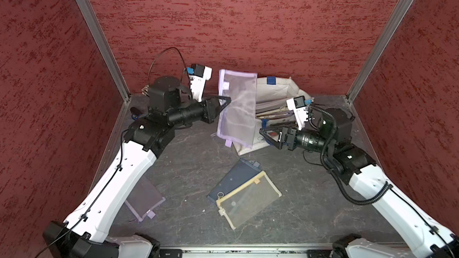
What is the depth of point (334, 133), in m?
0.548
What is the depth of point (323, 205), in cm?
87.9
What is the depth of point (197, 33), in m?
0.987
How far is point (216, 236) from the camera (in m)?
0.809
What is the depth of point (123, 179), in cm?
44.1
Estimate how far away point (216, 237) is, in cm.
80.8
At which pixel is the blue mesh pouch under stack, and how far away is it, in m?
(243, 170), 0.961 m
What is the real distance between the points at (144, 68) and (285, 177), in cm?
82.0
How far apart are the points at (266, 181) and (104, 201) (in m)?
0.628
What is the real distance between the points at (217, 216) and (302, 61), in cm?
77.4
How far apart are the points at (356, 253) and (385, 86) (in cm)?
71.9
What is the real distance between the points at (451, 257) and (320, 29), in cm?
83.5
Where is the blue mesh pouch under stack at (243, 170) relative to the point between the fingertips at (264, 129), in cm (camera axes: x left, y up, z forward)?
4.6, -17.9, 25.3
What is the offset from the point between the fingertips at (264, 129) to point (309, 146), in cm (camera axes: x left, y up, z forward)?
-10.8, -4.1, -8.1
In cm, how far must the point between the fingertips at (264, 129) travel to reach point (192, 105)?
23.9
